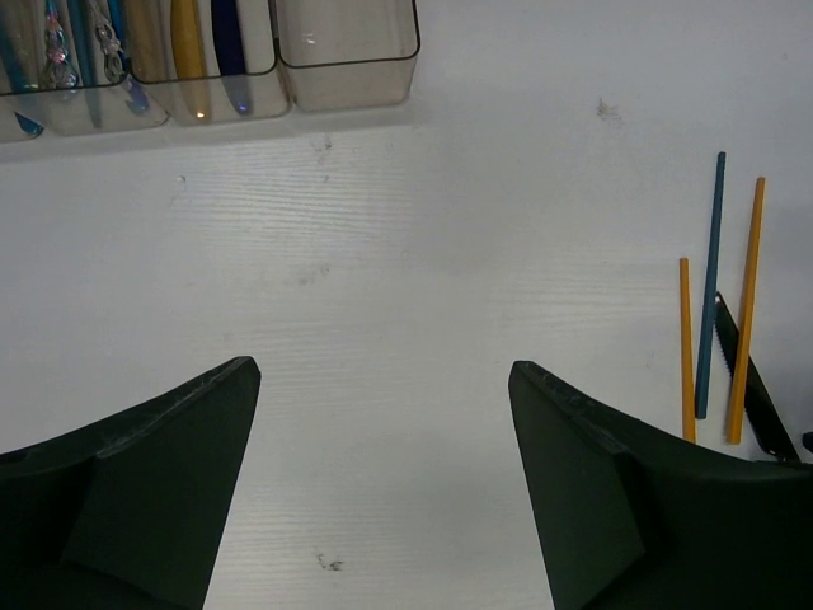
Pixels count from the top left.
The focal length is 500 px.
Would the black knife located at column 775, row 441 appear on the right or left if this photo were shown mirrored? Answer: left
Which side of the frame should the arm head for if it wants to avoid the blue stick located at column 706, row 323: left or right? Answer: left
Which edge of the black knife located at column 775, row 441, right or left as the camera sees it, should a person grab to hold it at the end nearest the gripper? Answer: left
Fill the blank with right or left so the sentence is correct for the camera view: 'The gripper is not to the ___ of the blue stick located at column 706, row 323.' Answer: right
